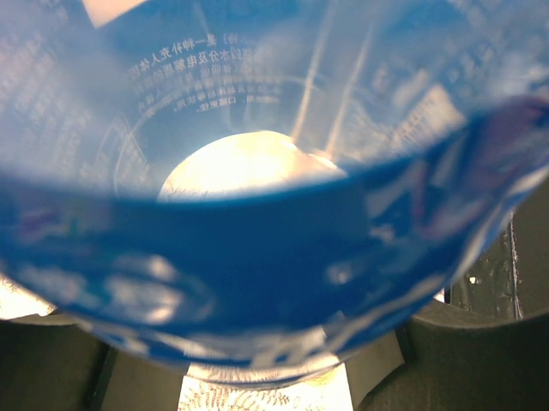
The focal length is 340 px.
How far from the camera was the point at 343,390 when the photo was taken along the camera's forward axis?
27.9cm

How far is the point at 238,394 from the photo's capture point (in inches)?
10.54

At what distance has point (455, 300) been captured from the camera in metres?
0.304

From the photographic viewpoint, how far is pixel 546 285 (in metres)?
0.314

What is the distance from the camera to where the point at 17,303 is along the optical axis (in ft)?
0.864

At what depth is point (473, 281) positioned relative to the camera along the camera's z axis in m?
0.311

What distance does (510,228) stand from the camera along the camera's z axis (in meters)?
0.321

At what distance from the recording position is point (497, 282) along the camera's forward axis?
12.30 inches
